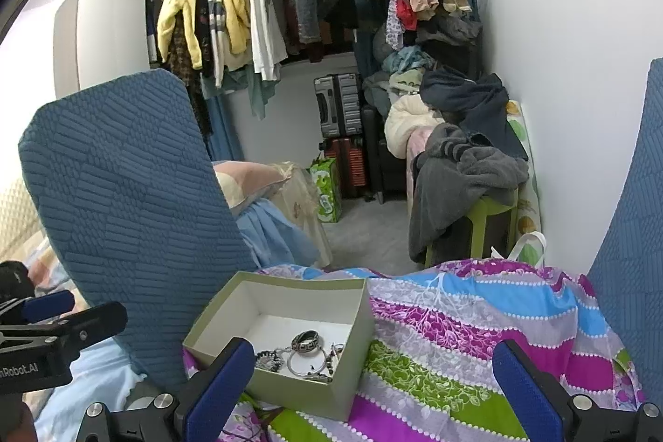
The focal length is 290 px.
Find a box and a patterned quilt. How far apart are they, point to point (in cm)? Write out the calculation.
Box: pixel (325, 172), depth ~ 148.6 cm
Patterned quilt: pixel (431, 437), depth ~ 30.1 cm
Difference in the image plane ~ 75.1 cm
Depth difference = 148.6 - 30.1 = 118.5 cm
Straight-line distance = sqrt(difference in the image plane**2 + depth difference**2) = sqrt(75.1**2 + 118.5**2) = 140.3 cm
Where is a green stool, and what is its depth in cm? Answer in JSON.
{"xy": [485, 208], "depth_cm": 78.7}
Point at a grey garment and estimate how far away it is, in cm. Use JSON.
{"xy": [457, 168], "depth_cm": 80.7}
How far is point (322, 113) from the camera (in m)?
1.542
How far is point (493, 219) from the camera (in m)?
0.834
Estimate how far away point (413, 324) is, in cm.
46.5
